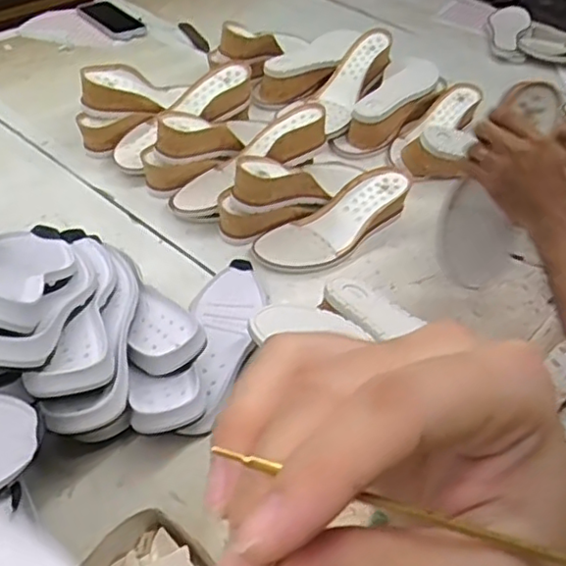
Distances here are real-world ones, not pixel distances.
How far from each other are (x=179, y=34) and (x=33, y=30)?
28.4 cm

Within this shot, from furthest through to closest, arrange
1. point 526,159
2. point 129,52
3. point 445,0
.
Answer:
point 445,0, point 129,52, point 526,159

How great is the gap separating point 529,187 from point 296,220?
0.35 metres

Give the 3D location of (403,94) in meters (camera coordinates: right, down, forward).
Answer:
(0.204, -0.319, 1.093)

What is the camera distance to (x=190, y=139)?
0.92 m

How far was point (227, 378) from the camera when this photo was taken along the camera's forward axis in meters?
0.68

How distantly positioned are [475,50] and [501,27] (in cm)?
13.2

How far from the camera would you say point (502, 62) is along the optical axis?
129.4 cm

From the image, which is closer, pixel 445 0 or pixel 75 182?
pixel 75 182

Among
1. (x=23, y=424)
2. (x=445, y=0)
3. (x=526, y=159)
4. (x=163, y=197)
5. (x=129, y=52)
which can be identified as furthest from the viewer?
(x=445, y=0)

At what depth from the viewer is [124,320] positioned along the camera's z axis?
640 mm

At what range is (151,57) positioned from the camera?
3.980ft

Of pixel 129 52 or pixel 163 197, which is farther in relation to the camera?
pixel 129 52

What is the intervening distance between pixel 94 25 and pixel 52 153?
1.398 feet

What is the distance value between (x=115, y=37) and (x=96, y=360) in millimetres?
932

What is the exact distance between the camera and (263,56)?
1.18m

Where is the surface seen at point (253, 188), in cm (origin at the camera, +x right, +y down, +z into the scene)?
(-3.8, -12.2, 83.8)

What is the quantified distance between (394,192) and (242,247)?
0.768 feet

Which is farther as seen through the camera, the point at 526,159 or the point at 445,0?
the point at 445,0

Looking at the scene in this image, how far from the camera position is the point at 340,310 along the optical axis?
729 millimetres

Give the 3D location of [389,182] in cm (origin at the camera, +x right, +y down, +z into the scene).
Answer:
(15.5, -14.5, 93.4)

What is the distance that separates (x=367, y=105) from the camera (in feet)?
3.46

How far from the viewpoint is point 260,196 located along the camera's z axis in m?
0.85
